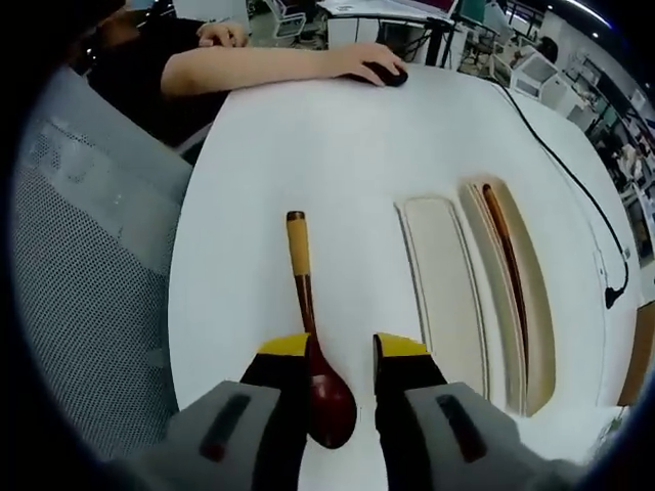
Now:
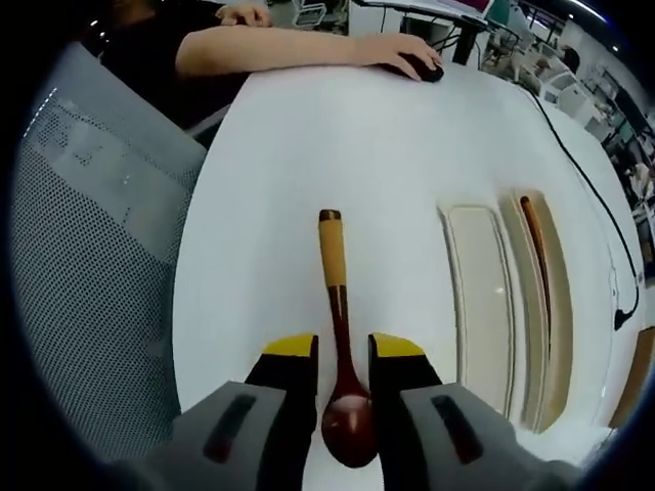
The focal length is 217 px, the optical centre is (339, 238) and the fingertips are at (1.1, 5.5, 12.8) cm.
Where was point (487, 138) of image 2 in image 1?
[449, 134]
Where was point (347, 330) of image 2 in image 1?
[312, 314]
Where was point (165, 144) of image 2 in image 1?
[154, 163]
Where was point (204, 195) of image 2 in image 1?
[192, 208]
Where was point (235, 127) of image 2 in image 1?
[218, 143]
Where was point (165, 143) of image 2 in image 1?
[154, 162]
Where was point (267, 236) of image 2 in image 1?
[246, 240]
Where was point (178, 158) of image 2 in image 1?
[167, 175]
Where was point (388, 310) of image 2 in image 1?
[350, 297]
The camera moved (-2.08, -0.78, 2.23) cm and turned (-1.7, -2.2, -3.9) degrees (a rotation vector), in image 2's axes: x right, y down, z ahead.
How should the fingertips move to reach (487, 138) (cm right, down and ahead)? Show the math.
Match in image 1: (449, 134)
Lens distortion: too large to triangulate
Depth ≈ 19.4 cm
Right of the camera ≈ 17.8 cm
Down from the camera ≈ -11.9 cm
Offset = (right, down, depth) - fingertips = (17.8, -11.9, 19.4) - (1.1, 5.5, 12.8) = (16.7, -17.4, 6.6) cm
Between the fingers? no
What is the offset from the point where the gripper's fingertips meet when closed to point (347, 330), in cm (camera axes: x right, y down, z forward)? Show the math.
Match in image 1: (312, 314)
Lens distortion: too large to triangulate
Depth ≈ 12.8 cm
Right of the camera ≈ 0.5 cm
Down from the camera ≈ 5.9 cm
Offset = (right, down, depth) - fingertips = (0.5, 5.9, 12.8) - (1.1, 5.5, 12.8) = (-0.6, 0.4, 0.0) cm
Between the fingers? yes
